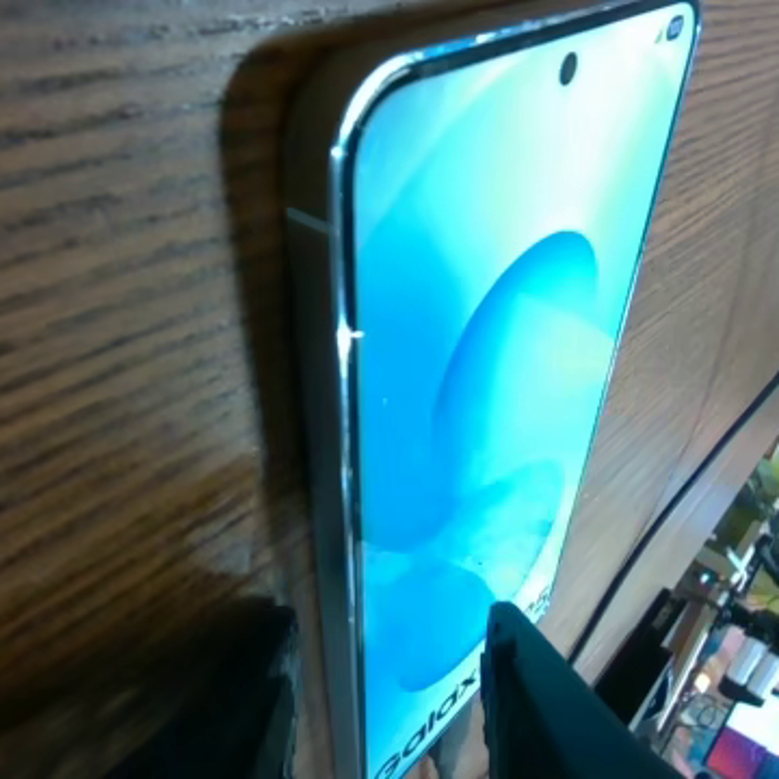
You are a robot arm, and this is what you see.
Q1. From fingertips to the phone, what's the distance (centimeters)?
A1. 6.5

